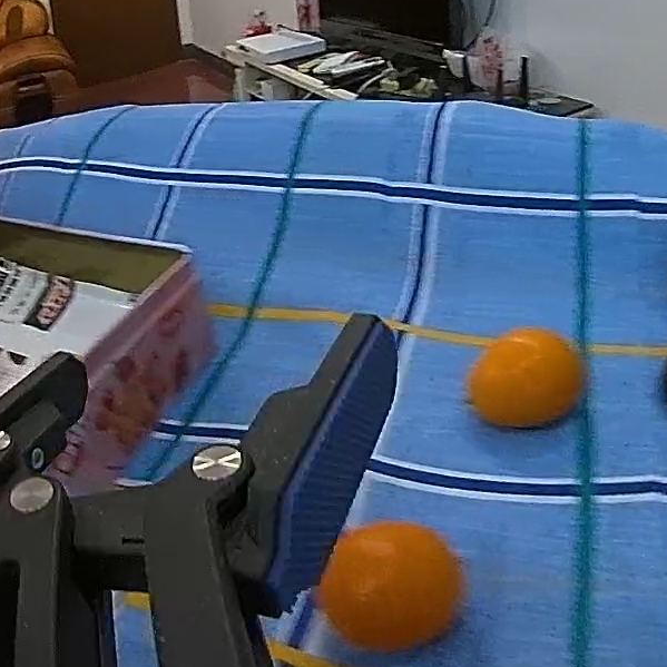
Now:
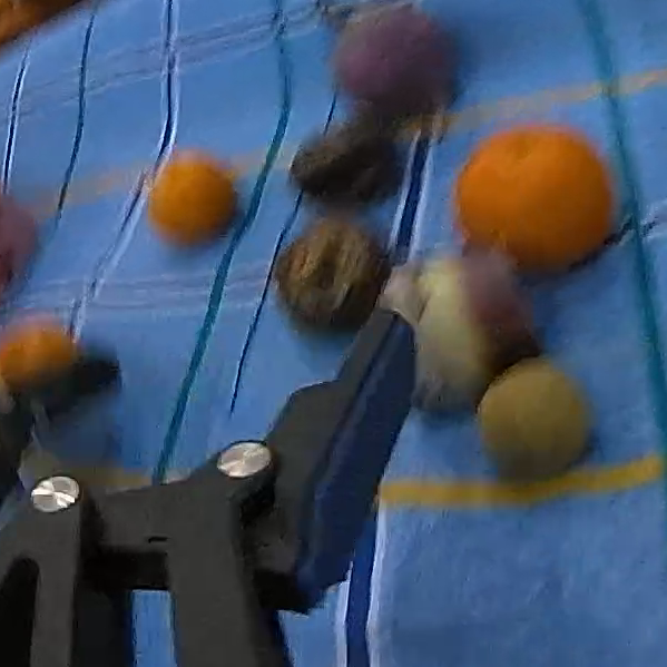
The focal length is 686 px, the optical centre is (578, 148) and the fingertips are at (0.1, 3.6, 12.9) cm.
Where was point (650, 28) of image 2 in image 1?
out of view
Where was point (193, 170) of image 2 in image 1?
[539, 349]
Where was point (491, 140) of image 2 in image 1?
out of view
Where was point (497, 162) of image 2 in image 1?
out of view
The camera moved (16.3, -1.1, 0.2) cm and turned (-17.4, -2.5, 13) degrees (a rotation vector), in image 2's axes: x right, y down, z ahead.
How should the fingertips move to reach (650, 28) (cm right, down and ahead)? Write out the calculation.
Same point in image 1: out of view, so can't triangulate
Depth ≈ 28.7 cm
Right of the camera = (x - centre x) * depth / focal length = (650 - 578) * 28.7 / 686 = 3.0 cm
Down from the camera = (y - centre y) * depth / focal length = (28 - 148) * 28.7 / 686 = -5.0 cm
Offset = (right, down, depth) - fingertips = (3.0, -5.0, 28.7) - (0.1, 3.6, 12.9) = (2.9, -8.6, 15.8) cm
Between the fingers? no
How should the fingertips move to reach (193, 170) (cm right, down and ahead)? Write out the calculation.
Same point in image 1: (539, 349)
Lens distortion: too large to triangulate
Depth ≈ 24.5 cm
Right of the camera ≈ -15.5 cm
Down from the camera ≈ 0.9 cm
Offset = (right, down, depth) - fingertips = (-15.5, 0.9, 24.5) - (0.1, 3.6, 12.9) = (-15.6, -2.7, 11.6) cm
Between the fingers? no
